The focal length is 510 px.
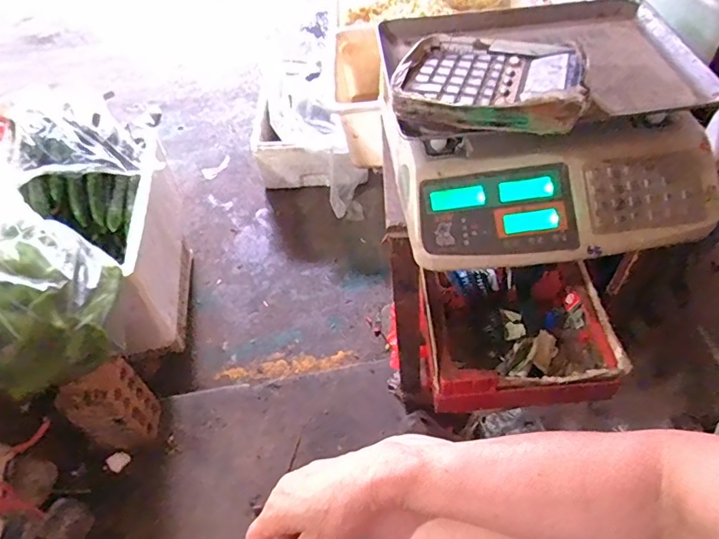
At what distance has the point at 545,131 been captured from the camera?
46.7cm

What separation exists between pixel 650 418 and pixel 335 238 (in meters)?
0.830

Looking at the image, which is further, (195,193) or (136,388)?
(195,193)

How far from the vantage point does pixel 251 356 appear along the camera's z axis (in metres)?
1.150

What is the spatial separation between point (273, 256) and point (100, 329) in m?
0.592

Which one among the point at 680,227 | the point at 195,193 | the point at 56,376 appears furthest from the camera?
the point at 195,193

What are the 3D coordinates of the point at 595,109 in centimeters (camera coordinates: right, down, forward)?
(23.8, -16.0, 52.2)

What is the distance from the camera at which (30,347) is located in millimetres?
693

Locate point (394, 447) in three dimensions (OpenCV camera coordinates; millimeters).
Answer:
(28, 141, 391)

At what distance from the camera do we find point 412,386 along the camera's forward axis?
2.821 feet

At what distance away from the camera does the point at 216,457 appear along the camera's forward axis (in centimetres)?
87.4

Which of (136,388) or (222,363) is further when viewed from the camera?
(222,363)

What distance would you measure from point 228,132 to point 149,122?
0.254 meters

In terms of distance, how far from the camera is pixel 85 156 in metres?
1.013

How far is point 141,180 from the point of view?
1.079m

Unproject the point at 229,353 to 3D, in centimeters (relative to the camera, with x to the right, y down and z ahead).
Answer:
(-29.8, 19.5, 115.7)

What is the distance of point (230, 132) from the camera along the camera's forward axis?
1.651 m

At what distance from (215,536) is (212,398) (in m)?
0.242

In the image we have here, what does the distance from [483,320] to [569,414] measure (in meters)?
0.226

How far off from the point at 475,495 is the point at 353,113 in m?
0.552

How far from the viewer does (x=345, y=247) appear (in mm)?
1328

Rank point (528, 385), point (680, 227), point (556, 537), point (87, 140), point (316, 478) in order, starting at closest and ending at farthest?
1. point (556, 537)
2. point (316, 478)
3. point (680, 227)
4. point (528, 385)
5. point (87, 140)

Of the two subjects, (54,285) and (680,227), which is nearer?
(680,227)
